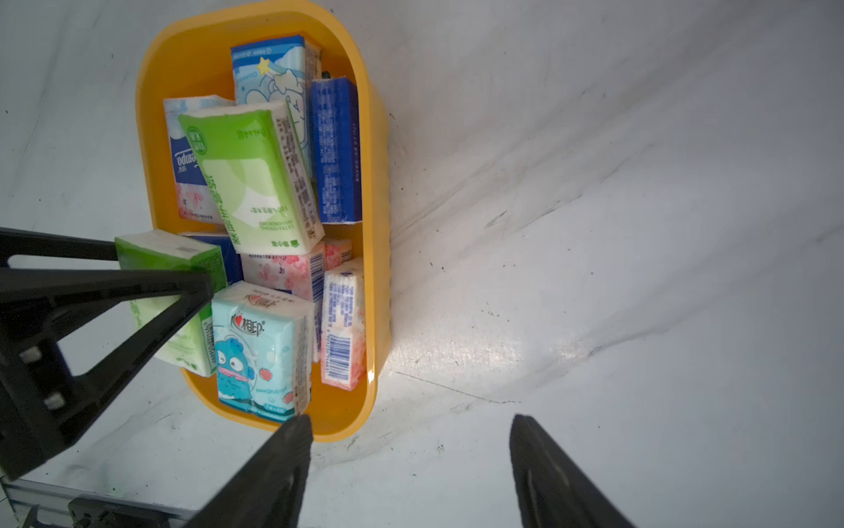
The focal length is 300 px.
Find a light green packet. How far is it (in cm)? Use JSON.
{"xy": [244, 144], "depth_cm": 14.3}
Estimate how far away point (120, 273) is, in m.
0.142
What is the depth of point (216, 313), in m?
0.171
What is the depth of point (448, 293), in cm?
22.1
